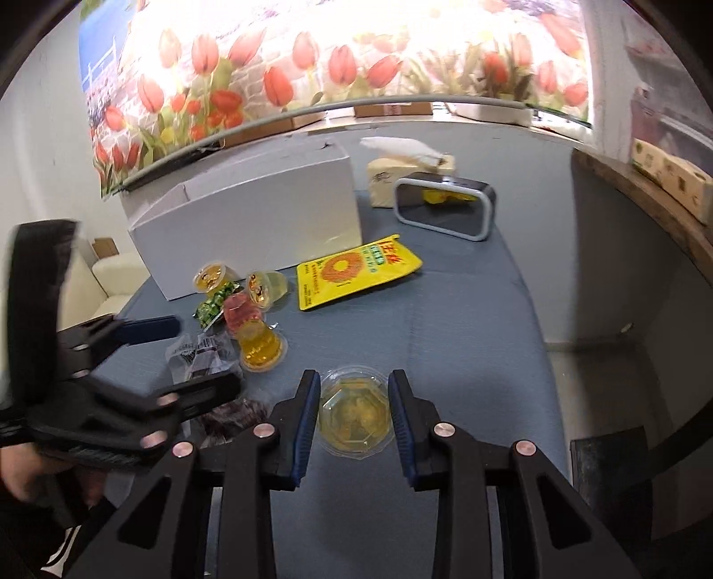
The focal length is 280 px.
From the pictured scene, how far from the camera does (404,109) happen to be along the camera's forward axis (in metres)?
0.580

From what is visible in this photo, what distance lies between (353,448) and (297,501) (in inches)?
2.77

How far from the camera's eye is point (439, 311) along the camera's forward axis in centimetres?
24.0

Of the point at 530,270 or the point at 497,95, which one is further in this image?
the point at 530,270

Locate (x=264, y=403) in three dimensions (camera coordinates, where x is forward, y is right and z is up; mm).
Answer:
(194, -67, -74)

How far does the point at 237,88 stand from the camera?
422mm

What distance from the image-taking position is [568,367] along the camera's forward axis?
29.35 inches

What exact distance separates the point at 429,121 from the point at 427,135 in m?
0.032

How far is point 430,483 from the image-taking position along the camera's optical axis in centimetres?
6.1

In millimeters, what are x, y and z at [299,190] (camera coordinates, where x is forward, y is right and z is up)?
(269, -55, 125)

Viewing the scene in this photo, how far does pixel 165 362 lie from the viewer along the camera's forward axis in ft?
0.787

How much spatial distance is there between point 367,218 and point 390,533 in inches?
15.20

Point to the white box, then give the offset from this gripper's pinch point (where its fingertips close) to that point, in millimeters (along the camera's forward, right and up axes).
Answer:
(249, 218), offset (148, -114, 135)

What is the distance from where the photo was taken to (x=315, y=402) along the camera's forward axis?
102mm

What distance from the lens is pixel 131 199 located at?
688 millimetres

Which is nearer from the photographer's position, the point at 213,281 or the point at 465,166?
the point at 213,281

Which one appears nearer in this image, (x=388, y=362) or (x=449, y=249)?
(x=388, y=362)

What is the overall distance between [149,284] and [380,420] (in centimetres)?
44.7

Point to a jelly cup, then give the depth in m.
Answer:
(355,417), 0.117 m
